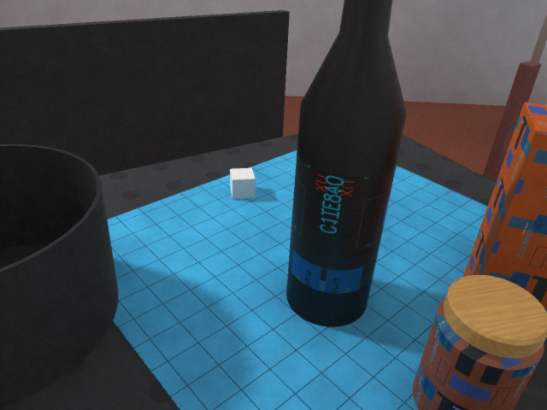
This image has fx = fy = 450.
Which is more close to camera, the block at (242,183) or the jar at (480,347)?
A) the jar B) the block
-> A
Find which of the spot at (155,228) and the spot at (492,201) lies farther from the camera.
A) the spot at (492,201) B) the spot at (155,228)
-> B
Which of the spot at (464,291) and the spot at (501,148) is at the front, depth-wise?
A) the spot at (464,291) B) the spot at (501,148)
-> A
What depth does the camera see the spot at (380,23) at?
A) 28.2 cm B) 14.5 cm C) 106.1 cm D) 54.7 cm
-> A
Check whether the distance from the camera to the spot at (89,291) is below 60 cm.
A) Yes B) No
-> A
